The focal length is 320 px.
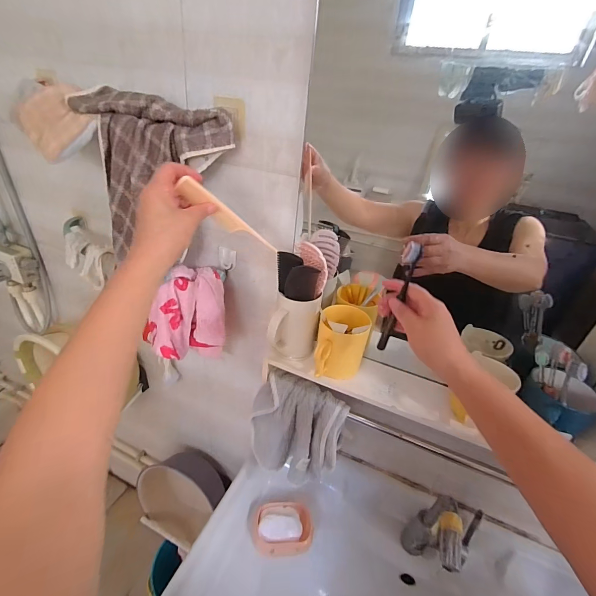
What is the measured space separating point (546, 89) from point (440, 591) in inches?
99.47

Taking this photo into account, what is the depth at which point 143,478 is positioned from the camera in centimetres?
102.2

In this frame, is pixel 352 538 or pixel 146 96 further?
pixel 352 538

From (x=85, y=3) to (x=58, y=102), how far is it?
6.51 inches

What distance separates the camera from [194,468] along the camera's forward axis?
101.2cm

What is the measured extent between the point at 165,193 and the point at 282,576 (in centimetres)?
73.1

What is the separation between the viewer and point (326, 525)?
0.706m

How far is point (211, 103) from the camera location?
0.521 m

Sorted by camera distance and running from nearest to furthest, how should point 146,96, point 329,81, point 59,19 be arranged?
1. point 146,96
2. point 59,19
3. point 329,81

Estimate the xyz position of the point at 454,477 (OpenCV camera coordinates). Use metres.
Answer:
(0.337, 0.387, 0.694)

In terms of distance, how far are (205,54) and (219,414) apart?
0.857 m

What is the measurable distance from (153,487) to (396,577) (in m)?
0.761

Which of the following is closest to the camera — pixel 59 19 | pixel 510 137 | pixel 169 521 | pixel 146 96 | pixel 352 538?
pixel 146 96

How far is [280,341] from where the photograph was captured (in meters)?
0.590

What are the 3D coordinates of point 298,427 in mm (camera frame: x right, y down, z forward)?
(1, 255, 633)

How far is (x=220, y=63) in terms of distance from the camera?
49.5 cm

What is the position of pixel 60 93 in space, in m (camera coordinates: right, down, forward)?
(-0.398, -0.342, 0.540)

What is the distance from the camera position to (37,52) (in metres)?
0.605

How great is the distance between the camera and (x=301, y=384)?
615 millimetres

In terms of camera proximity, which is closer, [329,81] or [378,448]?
[378,448]

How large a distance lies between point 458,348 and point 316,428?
0.360 metres

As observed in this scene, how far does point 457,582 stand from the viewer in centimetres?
67.4

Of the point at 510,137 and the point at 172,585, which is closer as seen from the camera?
the point at 172,585
